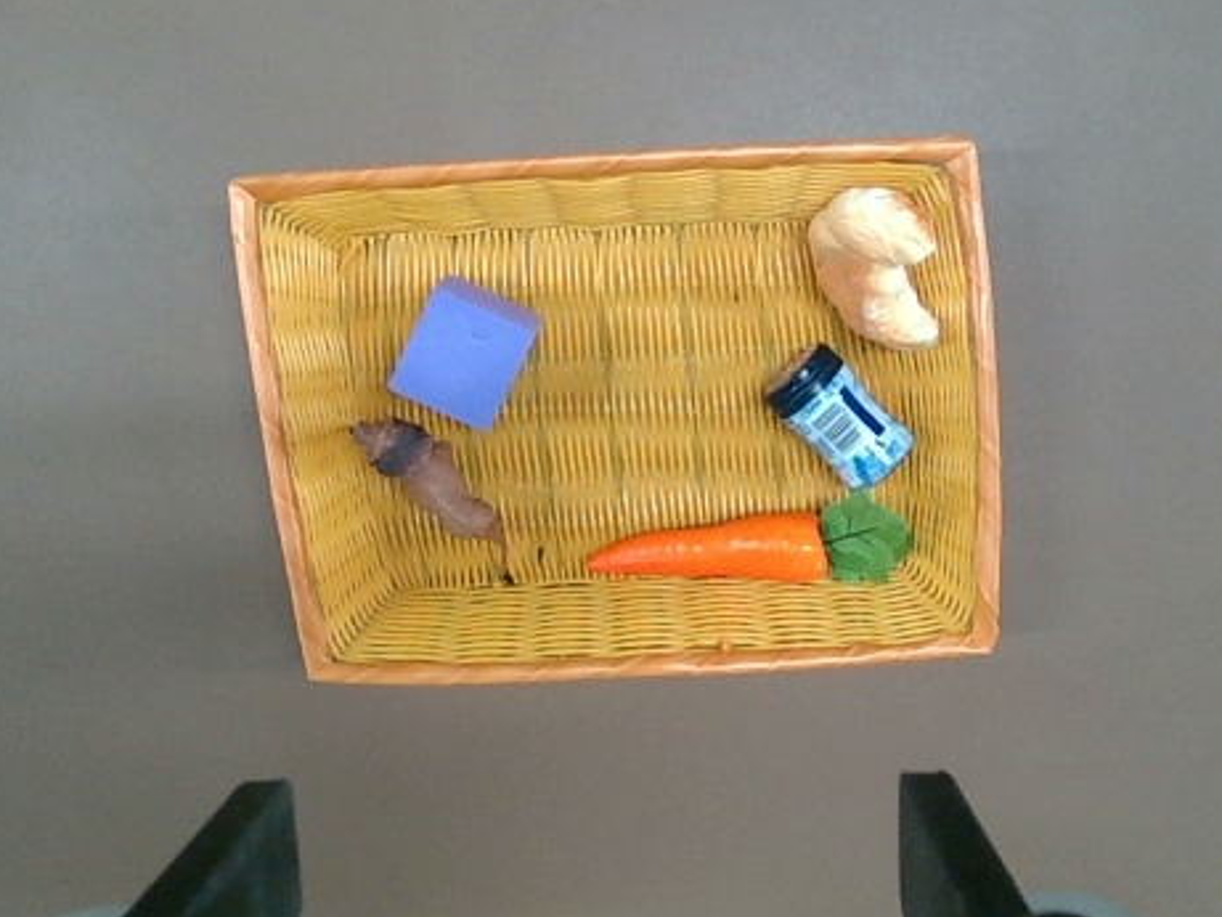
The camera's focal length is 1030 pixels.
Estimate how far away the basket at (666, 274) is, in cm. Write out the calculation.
Physical size ≈ 39.3 cm
Edges: (262, 436), (995, 395)
Apparent size = √((995 − 262)² + (436 − 395)²) = 734 px
Depth = focal length × physical size ÷ apparent size = 1030 × 39.3 ÷ 734 = 55.1 cm
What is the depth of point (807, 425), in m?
0.575
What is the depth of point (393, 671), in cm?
57.3
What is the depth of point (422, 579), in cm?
62.6
